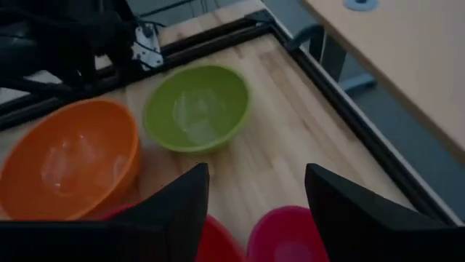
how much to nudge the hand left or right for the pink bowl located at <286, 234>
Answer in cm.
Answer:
6.4 cm right
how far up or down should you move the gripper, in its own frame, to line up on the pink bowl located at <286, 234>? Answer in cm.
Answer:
19.9 cm down
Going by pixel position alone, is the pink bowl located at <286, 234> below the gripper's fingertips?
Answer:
yes
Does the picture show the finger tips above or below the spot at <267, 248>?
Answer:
above
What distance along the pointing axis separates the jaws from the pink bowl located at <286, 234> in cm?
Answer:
16.7 cm
